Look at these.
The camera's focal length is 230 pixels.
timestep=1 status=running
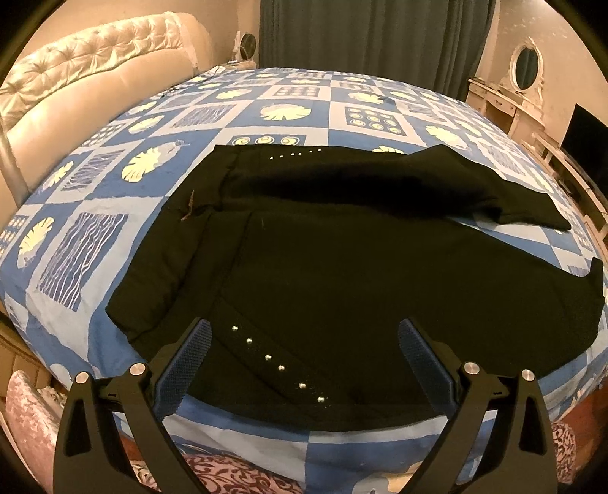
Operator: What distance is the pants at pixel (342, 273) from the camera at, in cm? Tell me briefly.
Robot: Roughly 19.6 centimetres from the viewpoint.
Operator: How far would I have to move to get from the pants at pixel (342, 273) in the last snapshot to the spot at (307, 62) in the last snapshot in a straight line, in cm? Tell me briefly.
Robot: roughly 298.5 centimetres
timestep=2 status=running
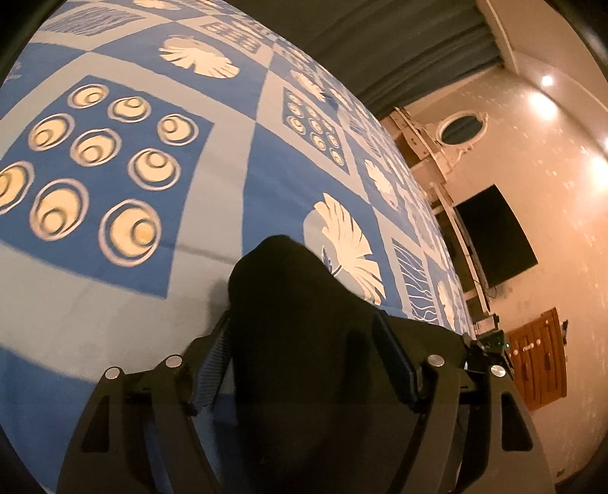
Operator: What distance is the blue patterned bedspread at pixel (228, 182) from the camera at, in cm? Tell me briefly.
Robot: 15.7 centimetres, roughly.
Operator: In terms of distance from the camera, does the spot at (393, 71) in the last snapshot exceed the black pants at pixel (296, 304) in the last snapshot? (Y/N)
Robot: Y
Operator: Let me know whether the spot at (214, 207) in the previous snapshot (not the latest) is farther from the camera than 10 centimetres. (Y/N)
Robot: Y
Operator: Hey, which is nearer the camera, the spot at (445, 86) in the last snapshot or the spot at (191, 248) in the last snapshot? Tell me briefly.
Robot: The spot at (191, 248) in the last snapshot.
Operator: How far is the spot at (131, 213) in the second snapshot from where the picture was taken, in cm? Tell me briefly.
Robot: About 9.6 centimetres from the camera.
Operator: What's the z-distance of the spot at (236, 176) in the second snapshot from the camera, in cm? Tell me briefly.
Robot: It's about 16.7 centimetres away.
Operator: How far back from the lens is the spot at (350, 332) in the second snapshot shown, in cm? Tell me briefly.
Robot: Roughly 11.3 centimetres.
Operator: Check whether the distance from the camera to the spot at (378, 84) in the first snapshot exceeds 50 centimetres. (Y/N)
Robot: Y
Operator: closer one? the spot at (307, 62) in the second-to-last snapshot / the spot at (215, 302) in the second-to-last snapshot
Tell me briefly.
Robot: Looks like the spot at (215, 302) in the second-to-last snapshot.
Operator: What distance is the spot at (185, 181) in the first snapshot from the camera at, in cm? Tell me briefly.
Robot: Its depth is about 27.6 centimetres.
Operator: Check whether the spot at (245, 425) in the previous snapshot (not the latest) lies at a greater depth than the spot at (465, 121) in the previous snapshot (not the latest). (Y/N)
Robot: N
